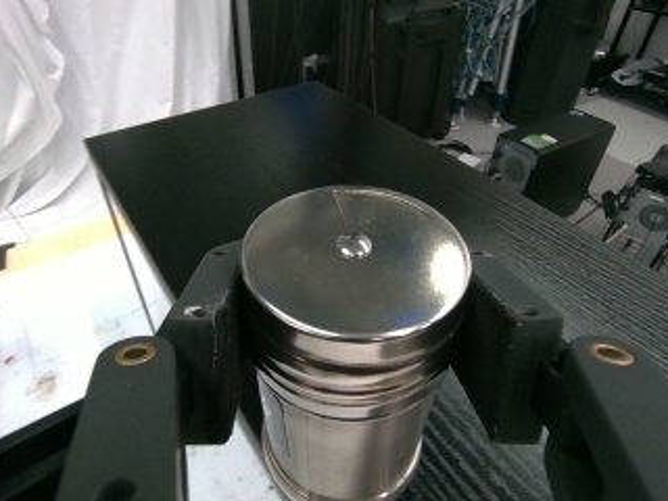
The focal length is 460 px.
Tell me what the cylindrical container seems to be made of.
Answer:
It seems to be made of shiny metal.
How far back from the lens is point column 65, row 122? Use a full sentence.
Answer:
Point column 65, row 122 is at a depth of 1.57 meters.
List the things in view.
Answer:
In view are a silver cylindrical container, black gripper fingers, a black table, a white curtain, a black boxy device on the right, and some cables.
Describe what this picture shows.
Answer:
A black two-fingered gripper holds a shiny silver cylindrical container with a lid over a black tabletop, with a white curtain and assorted equipment in the background.
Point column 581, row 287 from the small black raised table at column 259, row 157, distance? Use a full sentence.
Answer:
The 3D distance between point column 581, row 287 and the small black raised table at column 259, row 157 comes to 0.20 meters.
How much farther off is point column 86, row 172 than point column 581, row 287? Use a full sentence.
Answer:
The difference in camera distance, point column 86, row 172 minus point column 581, row 287, is 1.44 meters.
